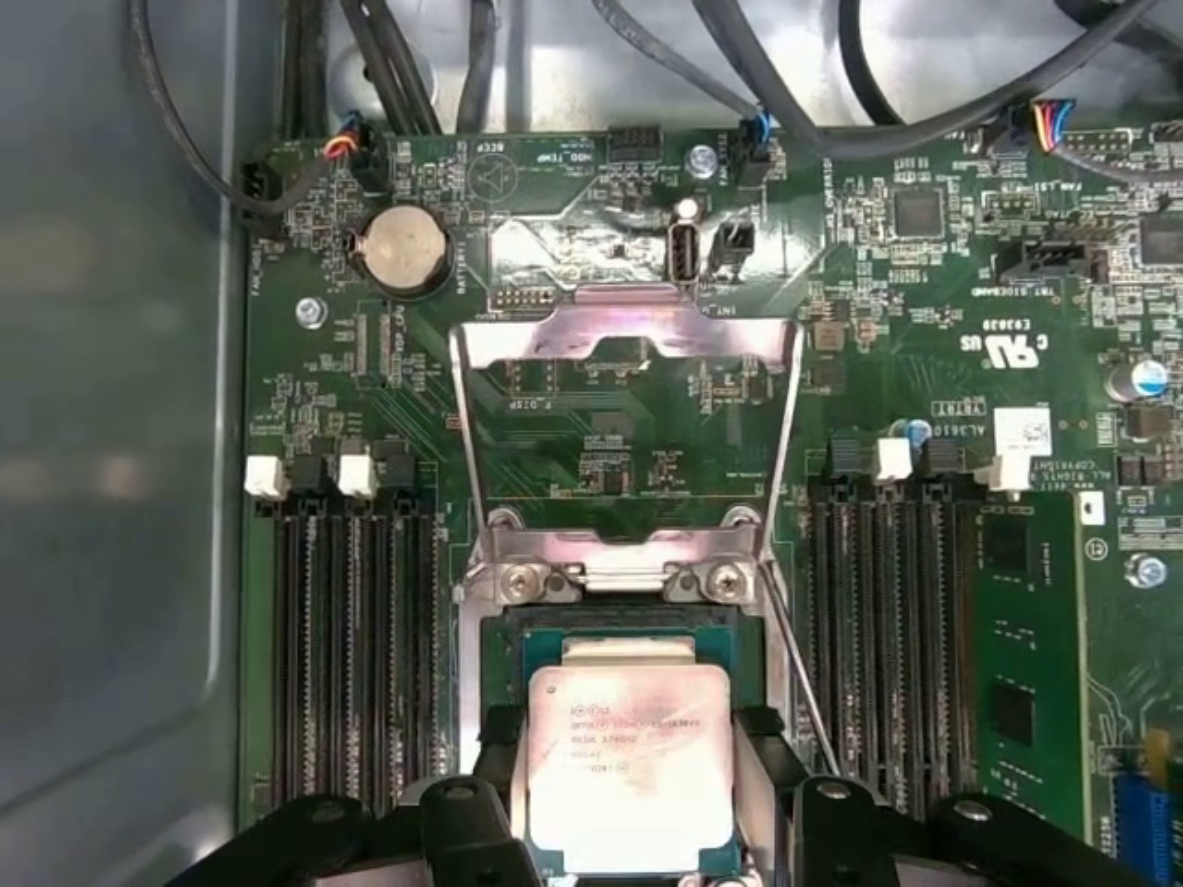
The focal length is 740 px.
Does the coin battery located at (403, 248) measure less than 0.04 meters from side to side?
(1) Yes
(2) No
1
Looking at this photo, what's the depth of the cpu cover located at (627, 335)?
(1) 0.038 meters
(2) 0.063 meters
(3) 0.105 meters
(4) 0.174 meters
4
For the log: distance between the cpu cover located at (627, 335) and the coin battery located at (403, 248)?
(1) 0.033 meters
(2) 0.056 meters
2
